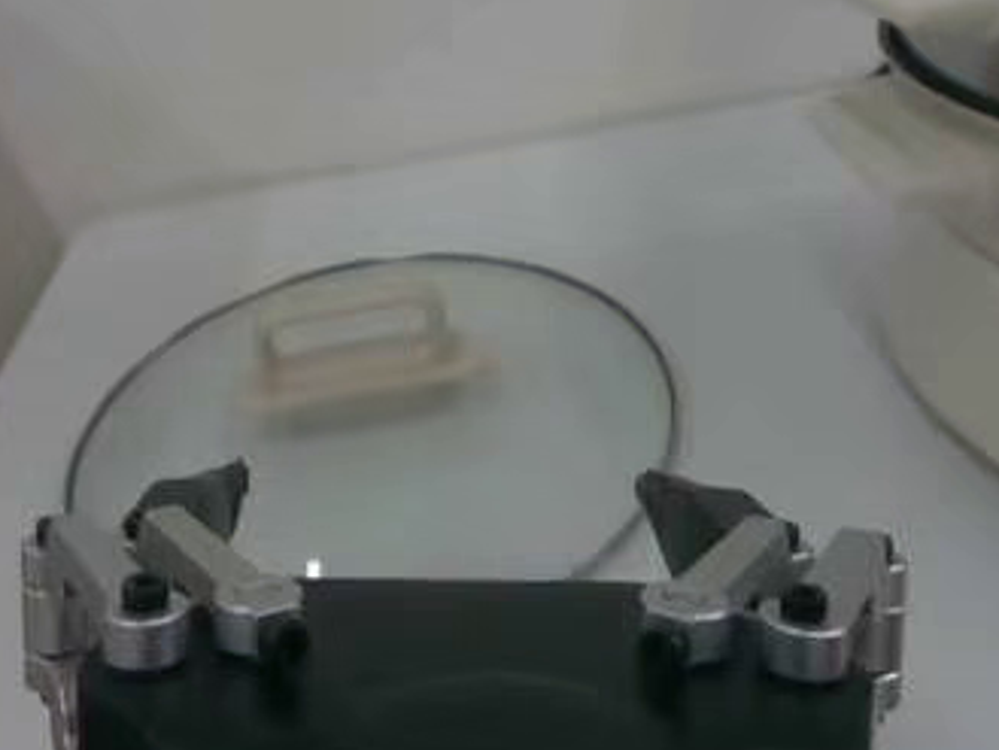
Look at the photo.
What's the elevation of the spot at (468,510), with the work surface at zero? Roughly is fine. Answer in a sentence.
Its height is 0 mm.
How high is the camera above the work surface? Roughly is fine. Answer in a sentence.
The camera is at 293 mm.
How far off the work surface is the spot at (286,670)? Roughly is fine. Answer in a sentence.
It's 194 mm up.
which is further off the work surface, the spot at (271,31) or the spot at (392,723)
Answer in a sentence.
It's the spot at (392,723).
